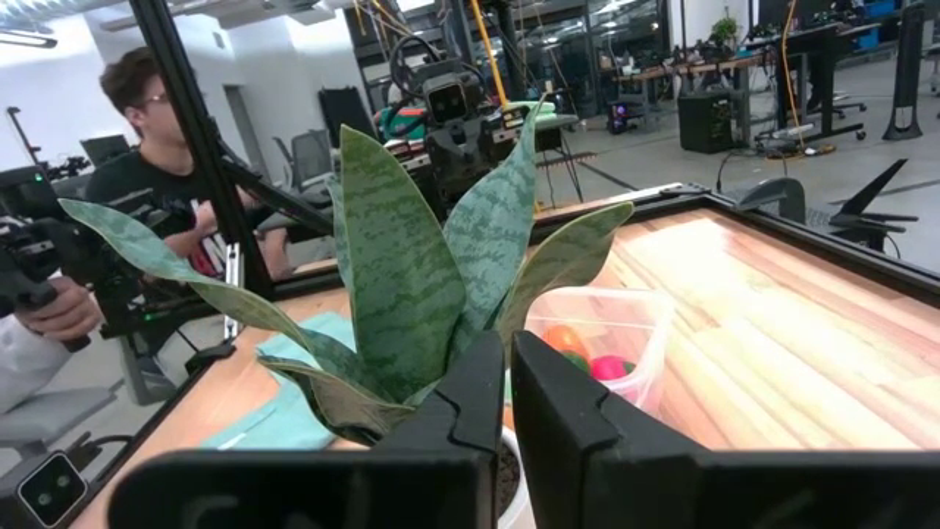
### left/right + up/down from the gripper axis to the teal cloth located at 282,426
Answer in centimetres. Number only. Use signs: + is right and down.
-17.6, 23.0

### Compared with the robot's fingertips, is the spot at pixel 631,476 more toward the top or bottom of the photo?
bottom

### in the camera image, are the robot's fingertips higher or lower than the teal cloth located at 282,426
higher

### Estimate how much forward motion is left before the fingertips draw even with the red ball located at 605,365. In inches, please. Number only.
8.0

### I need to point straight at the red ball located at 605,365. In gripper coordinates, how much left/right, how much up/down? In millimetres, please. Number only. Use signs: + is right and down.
90, 132

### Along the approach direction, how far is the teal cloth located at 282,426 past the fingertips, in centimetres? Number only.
25.6

